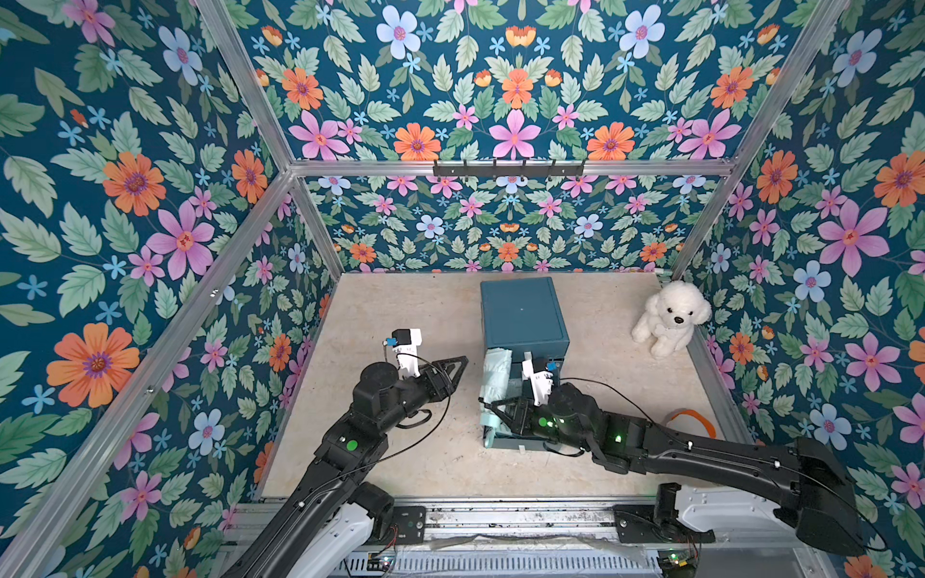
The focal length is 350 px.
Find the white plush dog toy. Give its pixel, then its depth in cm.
(672, 315), 90.6 cm
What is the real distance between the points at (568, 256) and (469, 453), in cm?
71.2
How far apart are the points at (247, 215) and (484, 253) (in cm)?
66.8
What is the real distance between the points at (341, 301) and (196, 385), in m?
0.51
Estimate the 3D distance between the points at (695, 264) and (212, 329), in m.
1.34
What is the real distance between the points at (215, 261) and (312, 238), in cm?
40.6
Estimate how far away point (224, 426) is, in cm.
75.8
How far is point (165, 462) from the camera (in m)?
0.62
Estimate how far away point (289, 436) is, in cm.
88.3
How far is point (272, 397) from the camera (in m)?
0.92
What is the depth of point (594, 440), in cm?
54.9
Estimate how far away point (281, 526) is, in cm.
44.8
